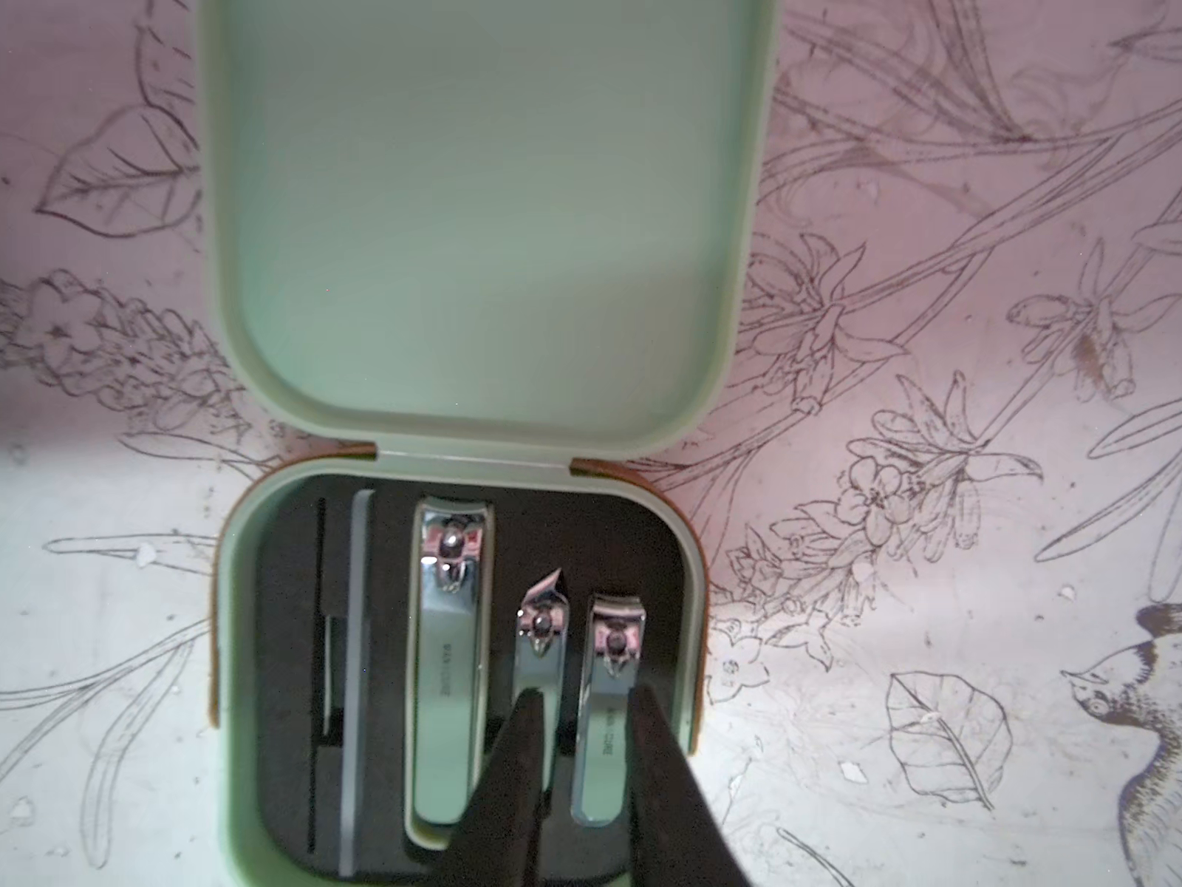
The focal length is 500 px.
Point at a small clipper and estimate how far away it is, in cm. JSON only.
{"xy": [620, 617], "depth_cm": 11.7}
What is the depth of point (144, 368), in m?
0.121
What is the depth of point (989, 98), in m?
0.124
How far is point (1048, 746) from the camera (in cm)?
14.3
